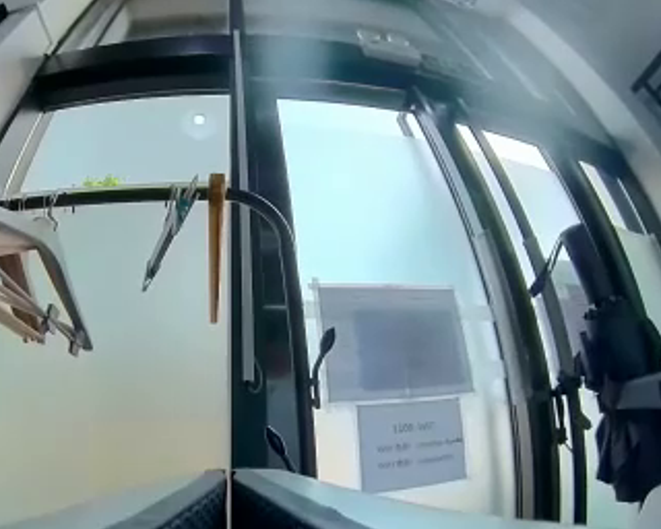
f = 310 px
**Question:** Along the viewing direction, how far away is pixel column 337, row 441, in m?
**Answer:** 0.651

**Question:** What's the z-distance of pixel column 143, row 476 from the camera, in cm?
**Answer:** 47.0

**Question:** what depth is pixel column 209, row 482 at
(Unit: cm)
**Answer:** 7.7

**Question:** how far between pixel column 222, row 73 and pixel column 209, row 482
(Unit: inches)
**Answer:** 56.9

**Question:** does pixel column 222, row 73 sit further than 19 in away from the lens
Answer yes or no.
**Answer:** yes

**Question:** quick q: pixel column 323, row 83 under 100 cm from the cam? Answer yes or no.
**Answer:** no

